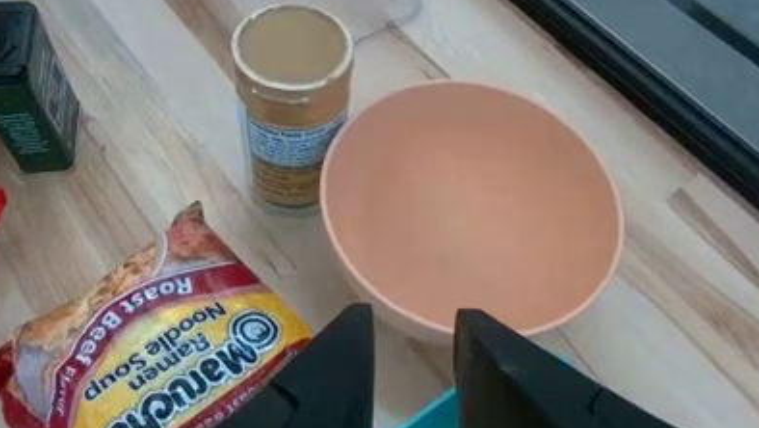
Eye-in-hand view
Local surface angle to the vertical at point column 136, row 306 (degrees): 78
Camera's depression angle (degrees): 57
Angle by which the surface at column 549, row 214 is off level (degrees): 60
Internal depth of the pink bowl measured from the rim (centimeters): 6
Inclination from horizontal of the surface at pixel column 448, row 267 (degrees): 4
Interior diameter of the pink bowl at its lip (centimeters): 14
